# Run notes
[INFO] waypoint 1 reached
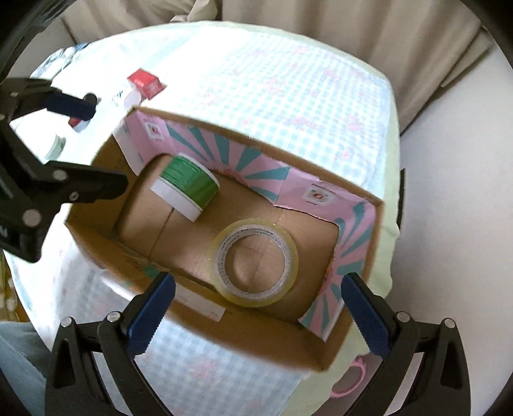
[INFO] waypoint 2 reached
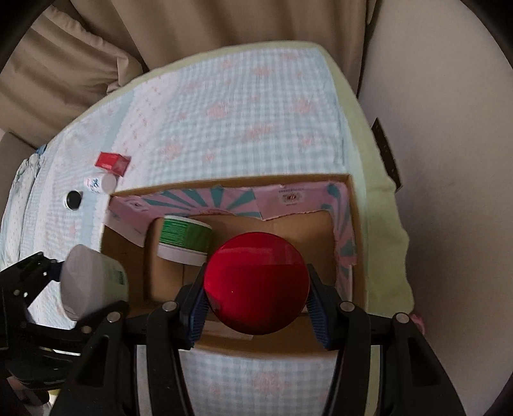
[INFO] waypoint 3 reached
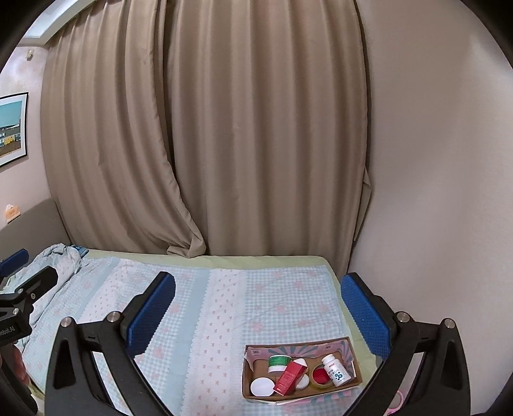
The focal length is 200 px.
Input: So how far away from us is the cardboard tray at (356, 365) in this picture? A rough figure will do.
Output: It's roughly 14 inches from the lens.
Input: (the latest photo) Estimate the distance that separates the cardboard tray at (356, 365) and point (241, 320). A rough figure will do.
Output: It comes to 17 inches.
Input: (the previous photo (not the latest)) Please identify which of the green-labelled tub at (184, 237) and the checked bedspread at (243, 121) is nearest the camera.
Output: The green-labelled tub, by the look of it.
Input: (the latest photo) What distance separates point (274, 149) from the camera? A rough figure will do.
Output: It's 33 inches away.
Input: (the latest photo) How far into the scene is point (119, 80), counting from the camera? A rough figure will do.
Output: 25 inches or so.
